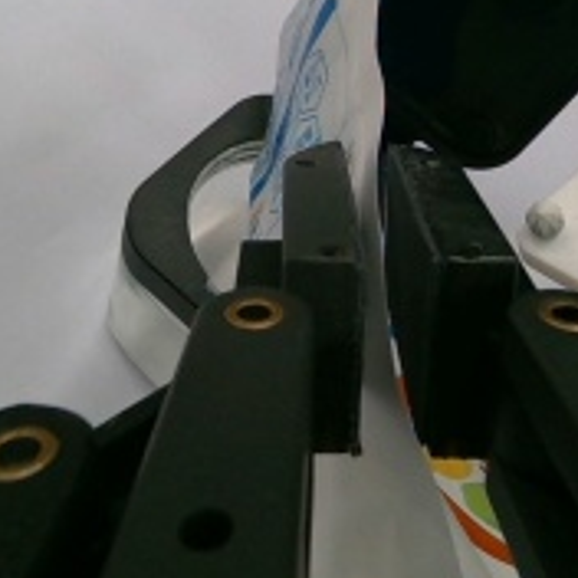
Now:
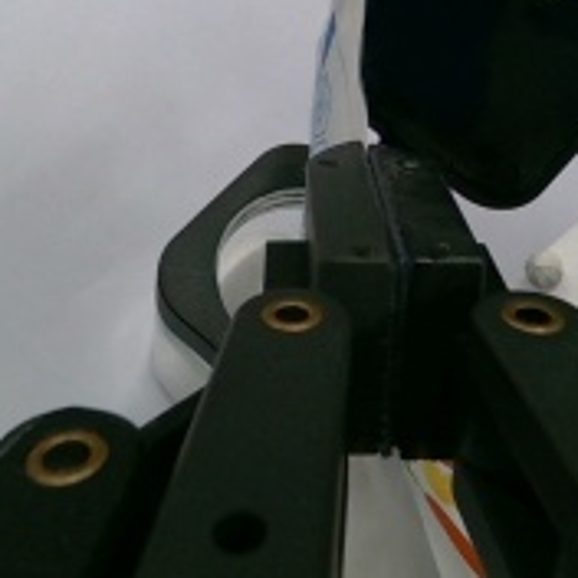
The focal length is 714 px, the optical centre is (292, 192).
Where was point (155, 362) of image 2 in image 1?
[117, 319]
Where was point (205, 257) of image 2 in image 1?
[175, 205]
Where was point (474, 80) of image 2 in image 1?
[460, 34]
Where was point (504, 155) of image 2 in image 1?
[485, 113]
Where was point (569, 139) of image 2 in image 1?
[553, 97]
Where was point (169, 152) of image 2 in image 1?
[132, 107]
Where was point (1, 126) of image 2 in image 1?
out of view
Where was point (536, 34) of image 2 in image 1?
out of view
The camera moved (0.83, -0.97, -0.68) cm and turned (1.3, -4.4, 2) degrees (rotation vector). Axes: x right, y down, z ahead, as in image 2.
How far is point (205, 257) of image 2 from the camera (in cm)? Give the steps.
In image 1: (175, 205)
Lens distortion: small
Corrected for the turn = (175, 205) rotated by (-1.3, 4.4, -2) degrees = (231, 224)
Disparity in y = 224 - 257 = -33 px
Pixels from centre = 224 - 192 = 32 px
Depth = (focal length · move down - pixels from centre · move ahead) / disparity = (714 · (-0.97) - 32 · (-0.68)) / (-33) = (-692.58 - (-21.76)) / (-33) = -670.82 / (-33) = 20.3 cm
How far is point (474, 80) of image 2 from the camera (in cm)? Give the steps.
In image 1: (460, 34)
Lens distortion: small
Corrected for the turn = (460, 34) rotated by (-1.3, 4.4, -2) degrees = (513, 41)
Disparity in x = 513 - 474 = 39 px
Pixels from centre = 513 - 292 = 221 px
Depth = (focal length · move right - pixels from centre · move ahead) / disparity = (714 · 0.83 - 221 · (-0.68)) / 39 = (592.62 - (-150.28)) / 39 = 742.9 / 39 = 19.0 cm
